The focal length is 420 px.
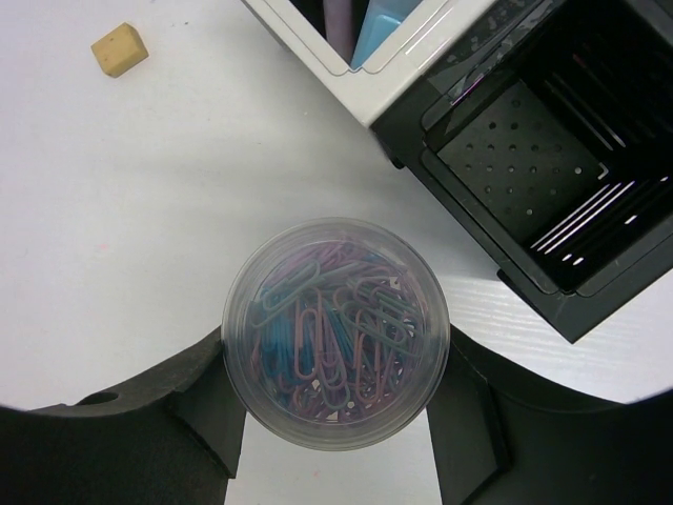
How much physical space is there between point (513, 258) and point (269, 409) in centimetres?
9.6

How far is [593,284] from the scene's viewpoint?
141 mm

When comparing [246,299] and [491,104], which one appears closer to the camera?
[246,299]

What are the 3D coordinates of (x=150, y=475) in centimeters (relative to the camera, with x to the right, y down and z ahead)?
(-3.0, 3.4, 6.4)

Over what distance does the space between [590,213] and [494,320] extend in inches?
4.01

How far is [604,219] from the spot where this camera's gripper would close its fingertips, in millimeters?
126

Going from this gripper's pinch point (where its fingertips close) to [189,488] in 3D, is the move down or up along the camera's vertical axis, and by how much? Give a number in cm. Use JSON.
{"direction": "down", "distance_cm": 2.2}

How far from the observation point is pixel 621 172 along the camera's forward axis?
21.3 centimetres

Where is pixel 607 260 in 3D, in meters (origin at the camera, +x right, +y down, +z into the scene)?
(0.092, 0.002, 0.142)

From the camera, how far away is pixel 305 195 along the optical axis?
0.29 metres

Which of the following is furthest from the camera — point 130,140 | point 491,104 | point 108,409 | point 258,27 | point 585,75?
point 130,140

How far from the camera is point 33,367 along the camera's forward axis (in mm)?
346

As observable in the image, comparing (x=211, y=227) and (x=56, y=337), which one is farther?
(x=56, y=337)

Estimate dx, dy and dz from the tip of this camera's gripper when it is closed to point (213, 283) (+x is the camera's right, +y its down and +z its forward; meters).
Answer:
(-0.093, -0.002, 0.159)

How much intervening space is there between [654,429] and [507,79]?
7.61 inches

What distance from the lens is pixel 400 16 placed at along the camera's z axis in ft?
0.55

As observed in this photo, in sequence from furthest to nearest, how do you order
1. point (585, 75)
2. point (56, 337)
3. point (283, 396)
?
point (56, 337) > point (585, 75) > point (283, 396)

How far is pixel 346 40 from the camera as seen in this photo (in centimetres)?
21.4

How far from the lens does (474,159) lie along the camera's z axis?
24.3 cm

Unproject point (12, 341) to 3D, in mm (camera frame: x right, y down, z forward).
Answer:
(-279, 73, 346)

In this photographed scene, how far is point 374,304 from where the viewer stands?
0.364 ft

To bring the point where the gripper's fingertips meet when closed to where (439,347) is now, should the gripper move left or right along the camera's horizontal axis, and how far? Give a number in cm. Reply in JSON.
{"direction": "right", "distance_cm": 2.7}

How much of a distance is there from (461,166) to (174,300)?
22.8cm

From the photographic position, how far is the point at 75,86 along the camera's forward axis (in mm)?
308

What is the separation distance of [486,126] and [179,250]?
0.750 feet

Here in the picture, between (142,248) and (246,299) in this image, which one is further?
(142,248)

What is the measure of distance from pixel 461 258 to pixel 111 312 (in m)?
0.27
